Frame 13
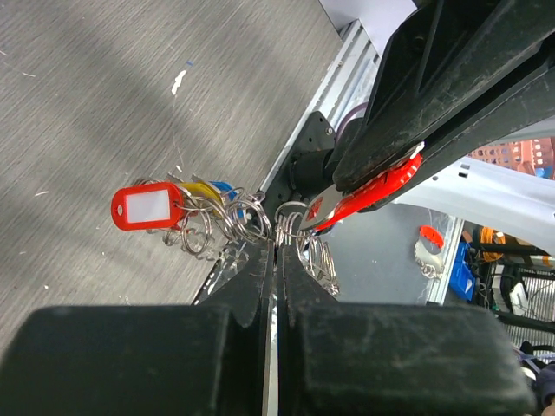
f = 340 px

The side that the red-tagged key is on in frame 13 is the left.
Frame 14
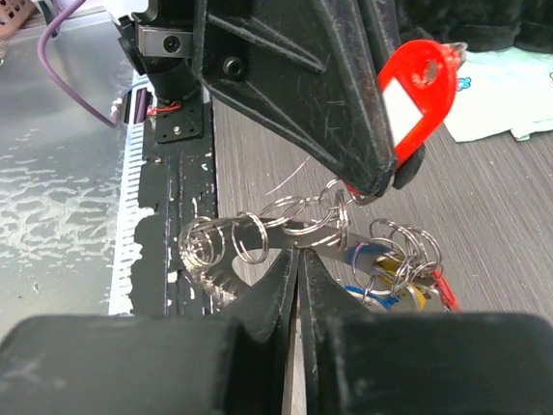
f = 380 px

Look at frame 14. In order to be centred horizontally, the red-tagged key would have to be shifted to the left.
